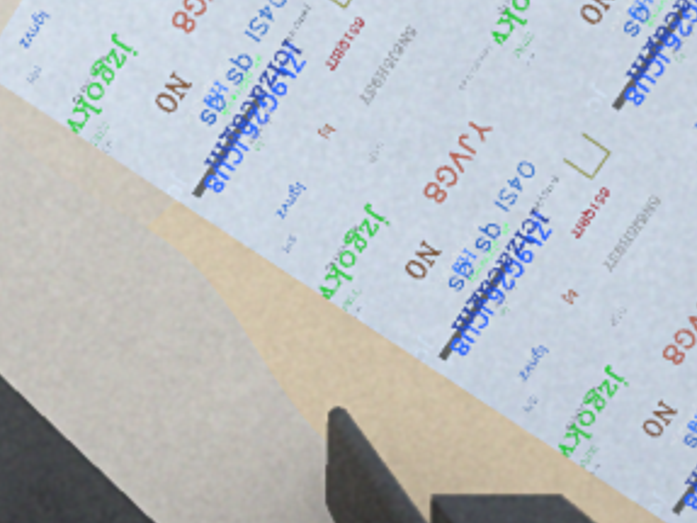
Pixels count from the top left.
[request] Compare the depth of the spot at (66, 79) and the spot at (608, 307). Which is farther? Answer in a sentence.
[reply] Of the spot at (66, 79) and the spot at (608, 307), the camera is farther from the spot at (608, 307).
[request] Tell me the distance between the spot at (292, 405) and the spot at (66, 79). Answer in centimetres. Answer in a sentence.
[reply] The real-world distance between the spot at (292, 405) and the spot at (66, 79) is approximately 9.8 centimeters.
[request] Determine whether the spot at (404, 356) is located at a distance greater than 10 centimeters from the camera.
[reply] Yes.
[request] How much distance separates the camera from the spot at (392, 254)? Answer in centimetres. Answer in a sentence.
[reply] From the lens, the spot at (392, 254) is about 19.0 centimeters away.
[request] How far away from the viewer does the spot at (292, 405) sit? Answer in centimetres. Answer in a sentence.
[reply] The spot at (292, 405) lies at roughly 18.8 centimeters from the camera.
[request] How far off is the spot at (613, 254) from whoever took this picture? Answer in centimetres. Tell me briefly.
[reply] The depth of the spot at (613, 254) is 20.4 centimeters.
